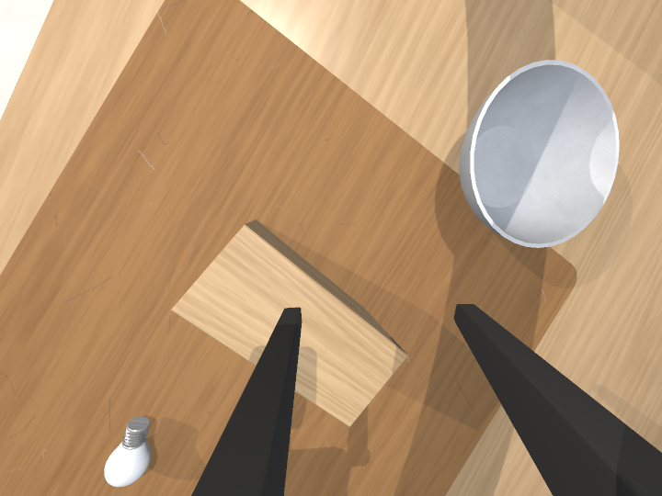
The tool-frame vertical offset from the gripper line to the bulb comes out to 14.2 cm down.
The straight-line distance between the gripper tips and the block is 5.0 cm.
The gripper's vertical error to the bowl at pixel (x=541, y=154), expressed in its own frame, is 3.9 cm up.
